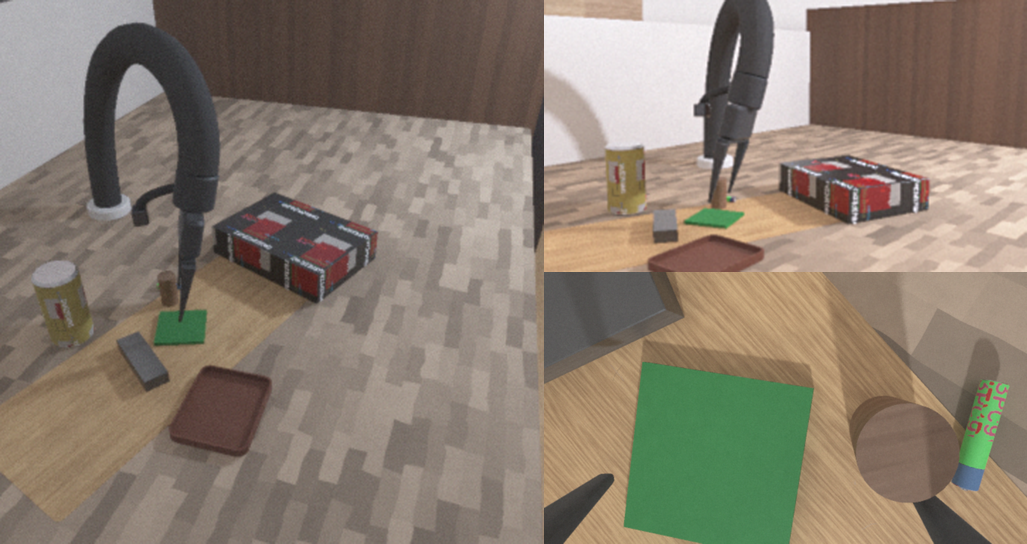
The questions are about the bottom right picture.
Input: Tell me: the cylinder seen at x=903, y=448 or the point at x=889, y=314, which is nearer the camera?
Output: The cylinder seen at x=903, y=448.
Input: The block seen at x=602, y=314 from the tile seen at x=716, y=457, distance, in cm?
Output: 7.6 centimeters.
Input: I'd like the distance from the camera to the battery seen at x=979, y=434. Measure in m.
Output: 0.148 meters.
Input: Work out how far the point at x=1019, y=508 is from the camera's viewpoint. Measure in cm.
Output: 15.8 centimeters.
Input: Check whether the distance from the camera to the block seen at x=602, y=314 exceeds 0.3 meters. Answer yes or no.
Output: No.
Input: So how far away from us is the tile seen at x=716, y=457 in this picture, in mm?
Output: 167 millimeters.
